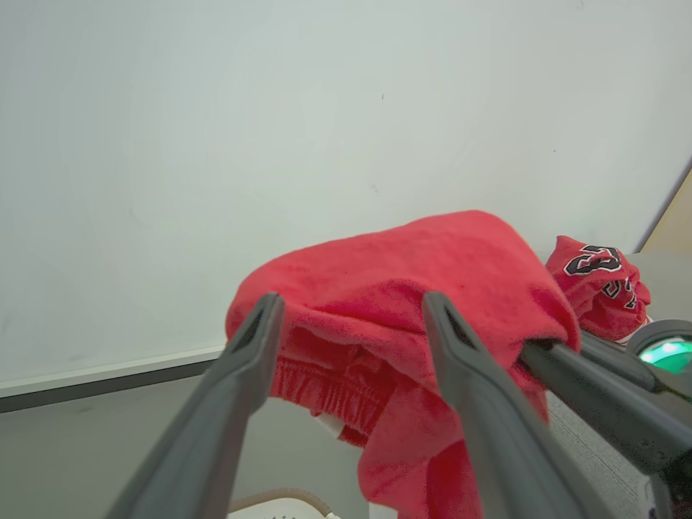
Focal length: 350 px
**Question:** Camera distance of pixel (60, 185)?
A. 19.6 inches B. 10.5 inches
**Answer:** A

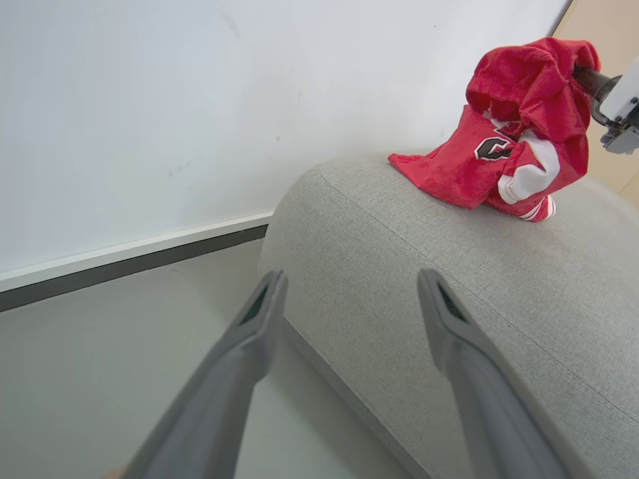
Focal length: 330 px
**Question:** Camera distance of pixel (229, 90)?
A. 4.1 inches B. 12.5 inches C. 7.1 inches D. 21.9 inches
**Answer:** D

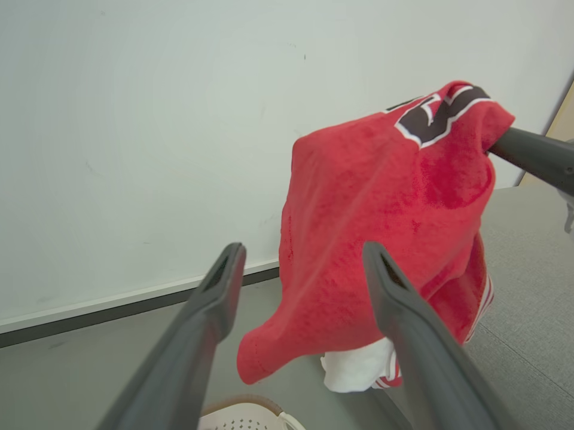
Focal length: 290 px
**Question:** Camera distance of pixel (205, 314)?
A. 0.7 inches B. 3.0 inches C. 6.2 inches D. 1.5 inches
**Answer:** B

